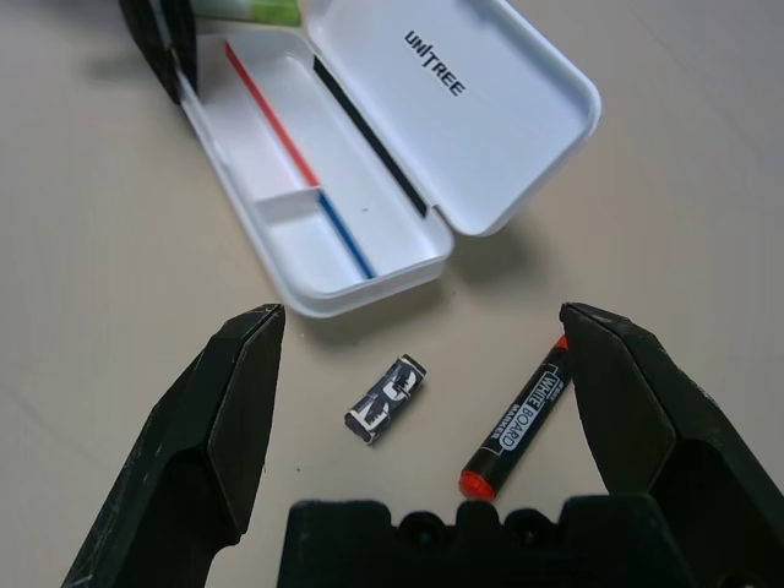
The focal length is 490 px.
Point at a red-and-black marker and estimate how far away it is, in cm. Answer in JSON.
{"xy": [502, 450], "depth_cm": 22.1}
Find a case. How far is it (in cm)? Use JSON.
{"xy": [393, 131], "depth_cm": 28.0}
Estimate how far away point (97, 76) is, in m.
0.283
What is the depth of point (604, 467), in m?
0.098
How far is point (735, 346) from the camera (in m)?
0.299
